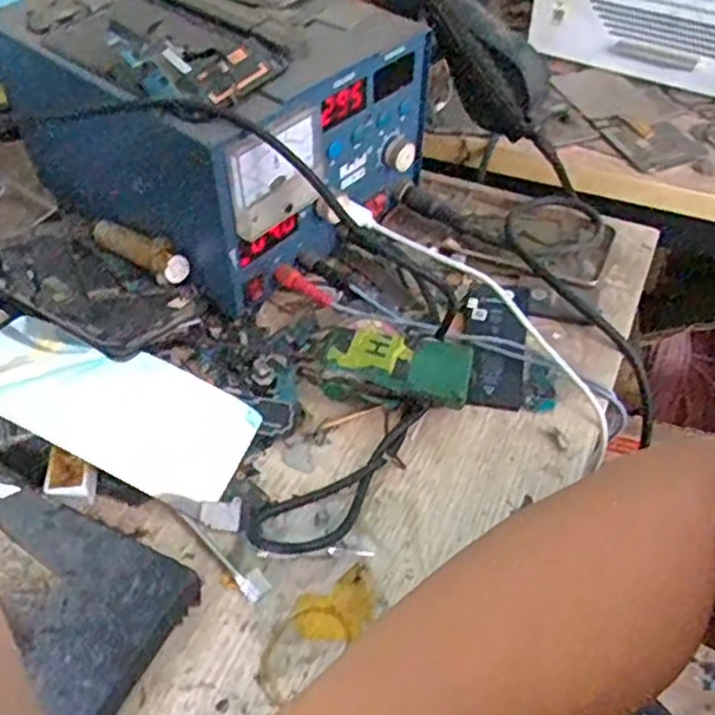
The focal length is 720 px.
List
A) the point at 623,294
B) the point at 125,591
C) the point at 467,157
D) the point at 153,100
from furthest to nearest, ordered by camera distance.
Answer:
1. the point at 467,157
2. the point at 623,294
3. the point at 153,100
4. the point at 125,591

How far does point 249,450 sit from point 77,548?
3.93 inches

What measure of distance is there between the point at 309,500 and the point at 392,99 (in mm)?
256

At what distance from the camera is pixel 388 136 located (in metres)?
0.474

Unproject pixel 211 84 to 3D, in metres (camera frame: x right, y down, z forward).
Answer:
(-0.076, -0.142, 0.376)

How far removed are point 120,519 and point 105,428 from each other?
49mm

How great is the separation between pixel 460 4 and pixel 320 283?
0.652ft

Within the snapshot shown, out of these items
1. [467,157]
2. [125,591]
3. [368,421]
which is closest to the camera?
[125,591]

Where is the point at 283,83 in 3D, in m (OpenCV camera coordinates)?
(-0.040, -0.150, 0.396)

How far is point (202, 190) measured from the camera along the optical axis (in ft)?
1.305

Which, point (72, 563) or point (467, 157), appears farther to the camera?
point (467, 157)

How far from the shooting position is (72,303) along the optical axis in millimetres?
426

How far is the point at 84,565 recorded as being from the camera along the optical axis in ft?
1.121

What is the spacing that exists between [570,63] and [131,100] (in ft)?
1.535

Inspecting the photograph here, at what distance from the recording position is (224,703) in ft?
1.052

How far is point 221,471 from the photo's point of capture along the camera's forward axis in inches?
15.23

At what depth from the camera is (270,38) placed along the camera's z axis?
16.00 inches

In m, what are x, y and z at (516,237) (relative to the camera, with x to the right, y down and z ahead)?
(0.110, -0.083, 0.503)

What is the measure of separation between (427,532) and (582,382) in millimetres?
127

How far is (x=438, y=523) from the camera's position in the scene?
377 millimetres

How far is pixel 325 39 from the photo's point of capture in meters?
0.435

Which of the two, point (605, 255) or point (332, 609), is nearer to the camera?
point (332, 609)

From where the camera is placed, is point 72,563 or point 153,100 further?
point 153,100
